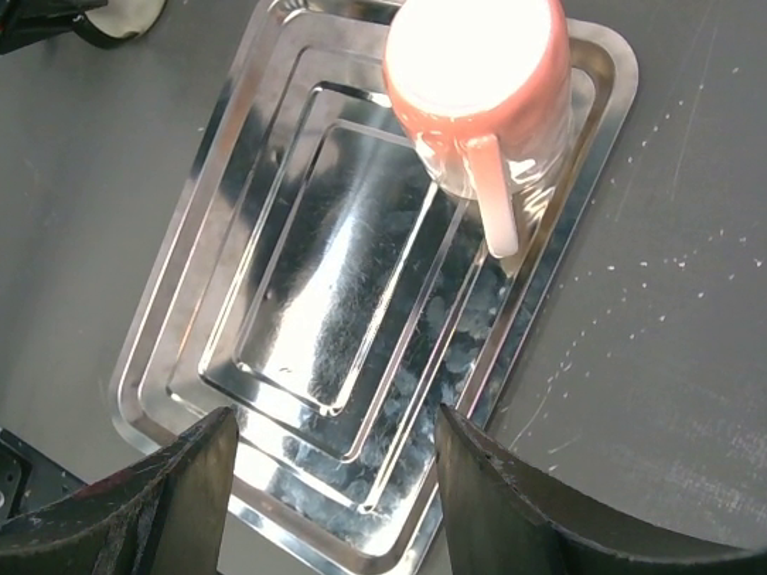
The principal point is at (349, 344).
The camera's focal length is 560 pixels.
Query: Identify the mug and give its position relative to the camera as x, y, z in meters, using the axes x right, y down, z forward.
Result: 0.055, -0.118, 0.237
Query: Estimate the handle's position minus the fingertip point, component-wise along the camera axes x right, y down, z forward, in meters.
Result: 0.066, -0.101, 0.102
